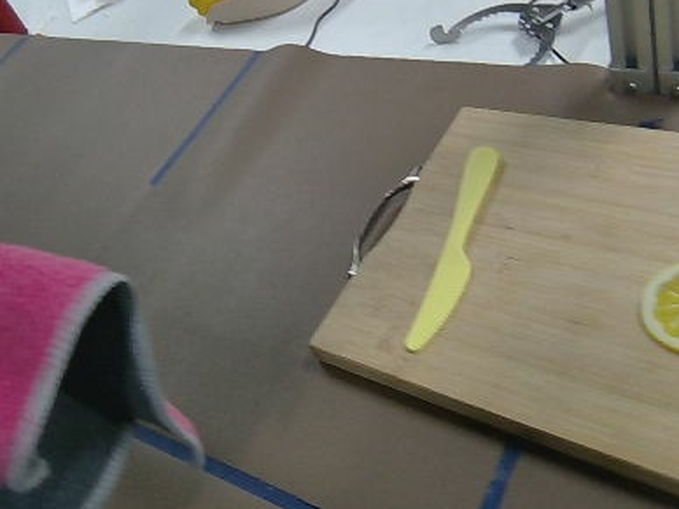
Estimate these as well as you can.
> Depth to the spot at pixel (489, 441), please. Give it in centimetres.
Approx. 47.8 centimetres.
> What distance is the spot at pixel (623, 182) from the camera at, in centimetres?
Approx. 56.2 centimetres.
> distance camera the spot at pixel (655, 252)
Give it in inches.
Approx. 20.2 inches.
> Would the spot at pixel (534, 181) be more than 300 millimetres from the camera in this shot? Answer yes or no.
Yes.
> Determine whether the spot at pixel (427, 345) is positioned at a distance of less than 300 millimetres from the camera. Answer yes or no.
No.
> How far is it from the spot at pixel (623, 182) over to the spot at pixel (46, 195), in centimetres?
Approx. 56.6 centimetres.
